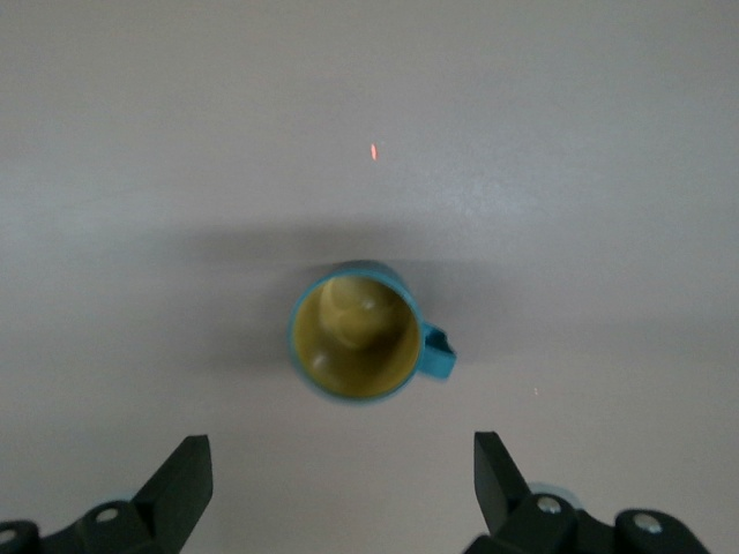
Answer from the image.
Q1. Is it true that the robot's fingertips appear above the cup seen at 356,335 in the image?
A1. no

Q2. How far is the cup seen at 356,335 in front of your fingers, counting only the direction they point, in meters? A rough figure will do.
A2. 0.19

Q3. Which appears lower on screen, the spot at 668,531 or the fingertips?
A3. the spot at 668,531

